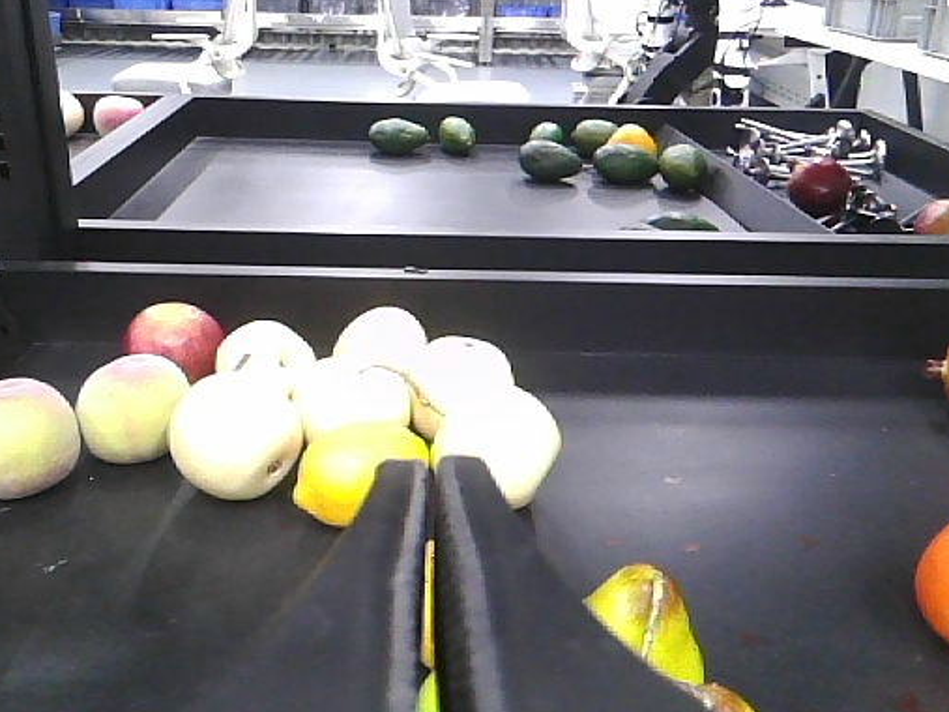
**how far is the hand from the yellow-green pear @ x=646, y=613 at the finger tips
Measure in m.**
0.32 m

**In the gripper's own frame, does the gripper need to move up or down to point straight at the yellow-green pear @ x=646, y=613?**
down

